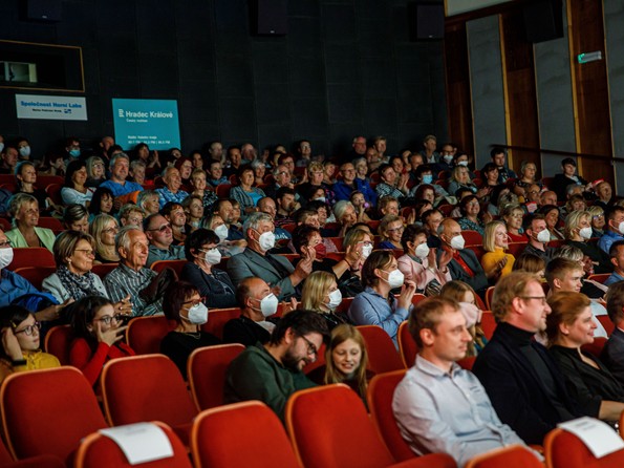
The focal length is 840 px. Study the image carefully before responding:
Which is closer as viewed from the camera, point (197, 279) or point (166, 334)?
point (166, 334)

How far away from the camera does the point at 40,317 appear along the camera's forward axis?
124 inches

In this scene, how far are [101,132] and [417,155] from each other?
3.09 m

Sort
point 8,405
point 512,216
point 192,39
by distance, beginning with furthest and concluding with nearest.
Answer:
point 192,39
point 512,216
point 8,405

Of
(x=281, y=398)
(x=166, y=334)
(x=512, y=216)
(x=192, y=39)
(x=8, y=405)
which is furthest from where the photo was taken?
(x=192, y=39)

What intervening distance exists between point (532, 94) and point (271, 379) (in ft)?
23.5

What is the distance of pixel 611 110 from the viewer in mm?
8253

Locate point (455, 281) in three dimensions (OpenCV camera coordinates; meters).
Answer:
(0.55, 0.18, 3.23)

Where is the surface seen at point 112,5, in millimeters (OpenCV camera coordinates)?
(-1891, -2165, 8021)

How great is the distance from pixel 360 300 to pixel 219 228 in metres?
1.24

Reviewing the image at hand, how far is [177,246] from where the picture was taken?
14.8 feet

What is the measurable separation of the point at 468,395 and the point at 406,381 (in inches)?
7.0

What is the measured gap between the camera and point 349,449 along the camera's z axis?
2064mm

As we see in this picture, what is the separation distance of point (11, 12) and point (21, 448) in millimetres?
6226

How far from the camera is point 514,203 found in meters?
6.07

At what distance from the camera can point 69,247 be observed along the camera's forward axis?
353 centimetres

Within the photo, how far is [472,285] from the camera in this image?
15.0 feet

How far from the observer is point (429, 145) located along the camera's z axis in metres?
9.00

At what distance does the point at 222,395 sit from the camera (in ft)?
8.41

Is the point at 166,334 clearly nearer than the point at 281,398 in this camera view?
No

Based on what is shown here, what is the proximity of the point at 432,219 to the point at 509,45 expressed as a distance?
4.37 meters

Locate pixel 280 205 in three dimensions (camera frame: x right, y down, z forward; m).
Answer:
(-0.23, -0.21, 6.16)
